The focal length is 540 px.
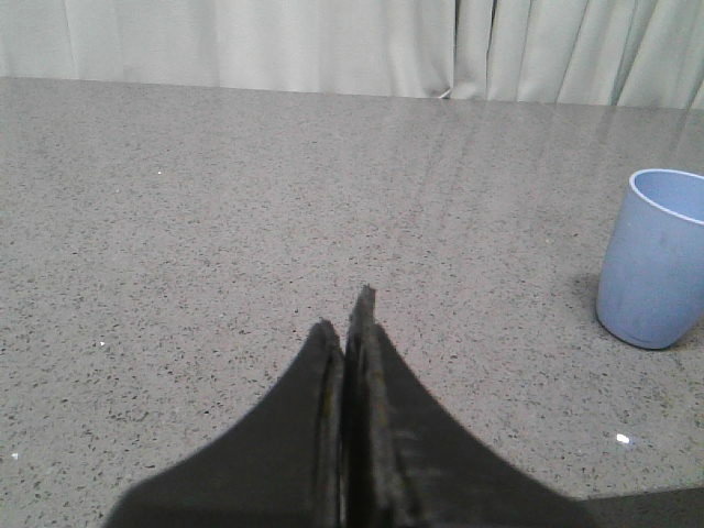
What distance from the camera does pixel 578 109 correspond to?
83.4 centimetres

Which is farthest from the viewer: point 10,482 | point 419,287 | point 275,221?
point 275,221

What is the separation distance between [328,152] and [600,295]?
32.9 centimetres

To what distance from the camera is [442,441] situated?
2.75 inches

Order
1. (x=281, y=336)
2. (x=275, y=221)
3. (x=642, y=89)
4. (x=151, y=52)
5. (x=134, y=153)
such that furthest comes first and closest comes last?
(x=642, y=89), (x=151, y=52), (x=134, y=153), (x=275, y=221), (x=281, y=336)

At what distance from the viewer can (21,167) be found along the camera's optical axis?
0.51 metres

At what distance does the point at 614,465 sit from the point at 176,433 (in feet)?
0.76

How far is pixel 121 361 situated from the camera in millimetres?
318

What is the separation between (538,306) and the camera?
40.0 cm

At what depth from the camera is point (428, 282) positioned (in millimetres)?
412

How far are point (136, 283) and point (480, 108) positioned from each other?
0.58 meters

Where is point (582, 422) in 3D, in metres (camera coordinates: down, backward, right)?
(0.105, -0.312, 0.131)

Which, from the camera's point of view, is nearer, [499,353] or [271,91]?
[499,353]

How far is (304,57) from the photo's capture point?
76.0 cm

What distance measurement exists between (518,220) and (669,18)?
53.6 centimetres

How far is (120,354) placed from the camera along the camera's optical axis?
322 mm

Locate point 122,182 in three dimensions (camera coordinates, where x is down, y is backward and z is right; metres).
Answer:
(-0.053, -0.500, -0.212)

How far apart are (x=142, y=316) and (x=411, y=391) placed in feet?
1.00

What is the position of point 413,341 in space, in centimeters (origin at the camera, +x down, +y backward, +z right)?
(6.7, -35.5, 4.0)

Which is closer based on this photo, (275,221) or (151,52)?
(275,221)

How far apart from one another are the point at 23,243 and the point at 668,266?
1.451 feet

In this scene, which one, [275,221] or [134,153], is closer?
[275,221]

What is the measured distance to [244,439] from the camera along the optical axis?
0.07 metres
